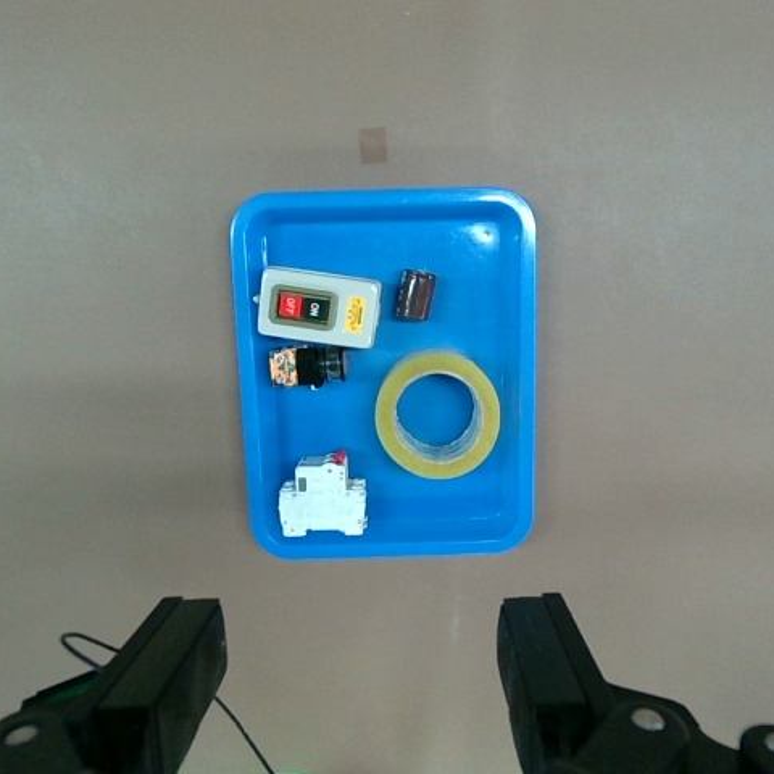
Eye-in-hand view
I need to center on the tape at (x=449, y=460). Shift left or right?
right
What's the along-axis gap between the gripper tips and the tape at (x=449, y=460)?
390 mm
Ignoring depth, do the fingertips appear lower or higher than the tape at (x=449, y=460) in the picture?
lower
